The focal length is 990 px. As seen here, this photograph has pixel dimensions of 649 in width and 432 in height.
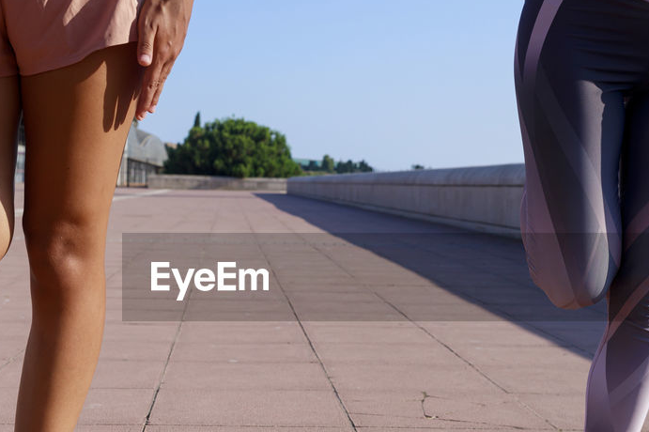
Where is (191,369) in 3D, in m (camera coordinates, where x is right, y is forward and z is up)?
(-0.61, 4.42, -0.70)

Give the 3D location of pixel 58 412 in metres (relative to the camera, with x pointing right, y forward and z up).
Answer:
(-0.55, 2.01, -0.41)

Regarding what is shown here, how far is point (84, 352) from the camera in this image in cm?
203

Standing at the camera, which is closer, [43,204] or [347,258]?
[43,204]

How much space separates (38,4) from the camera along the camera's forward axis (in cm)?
186

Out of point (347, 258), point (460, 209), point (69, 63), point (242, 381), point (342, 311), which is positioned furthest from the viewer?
point (460, 209)

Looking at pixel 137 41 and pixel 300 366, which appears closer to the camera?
pixel 137 41

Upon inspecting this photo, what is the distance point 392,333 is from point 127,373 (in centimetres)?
180

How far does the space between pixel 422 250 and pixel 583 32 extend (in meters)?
9.92

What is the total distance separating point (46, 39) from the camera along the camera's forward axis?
6.13 ft

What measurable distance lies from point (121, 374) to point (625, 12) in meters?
2.87

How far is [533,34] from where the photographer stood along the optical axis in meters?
2.18

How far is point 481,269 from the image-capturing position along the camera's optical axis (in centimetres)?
959

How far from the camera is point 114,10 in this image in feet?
6.20

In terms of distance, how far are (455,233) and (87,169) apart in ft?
44.9

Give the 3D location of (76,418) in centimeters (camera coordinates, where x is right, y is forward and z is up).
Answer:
(-52, 202, -42)

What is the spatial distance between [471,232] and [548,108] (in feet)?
44.2

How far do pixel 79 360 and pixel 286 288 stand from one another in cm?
581

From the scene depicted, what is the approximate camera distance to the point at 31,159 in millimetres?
1988

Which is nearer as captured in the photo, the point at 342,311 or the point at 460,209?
the point at 342,311

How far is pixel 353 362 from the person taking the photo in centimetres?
470

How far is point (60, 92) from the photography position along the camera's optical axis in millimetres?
1902

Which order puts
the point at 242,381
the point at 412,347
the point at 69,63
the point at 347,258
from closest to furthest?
the point at 69,63, the point at 242,381, the point at 412,347, the point at 347,258
